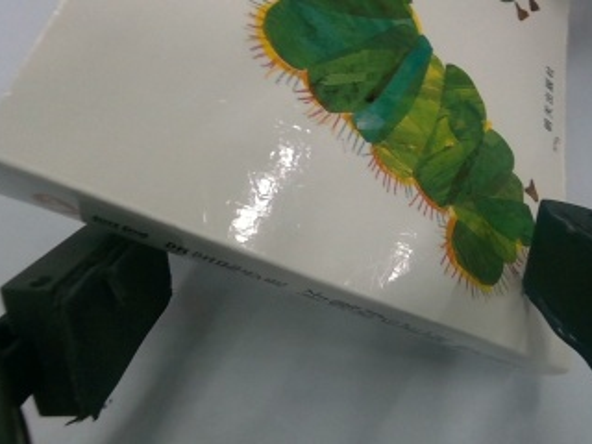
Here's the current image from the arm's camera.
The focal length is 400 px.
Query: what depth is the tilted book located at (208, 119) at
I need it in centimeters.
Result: 7.0 cm
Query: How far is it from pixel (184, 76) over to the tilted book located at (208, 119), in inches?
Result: 0.3 in
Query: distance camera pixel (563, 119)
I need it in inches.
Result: 4.5 in
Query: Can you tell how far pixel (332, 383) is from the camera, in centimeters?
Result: 10.5 cm
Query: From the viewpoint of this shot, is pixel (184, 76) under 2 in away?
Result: no
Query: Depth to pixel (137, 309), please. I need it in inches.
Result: 3.1 in
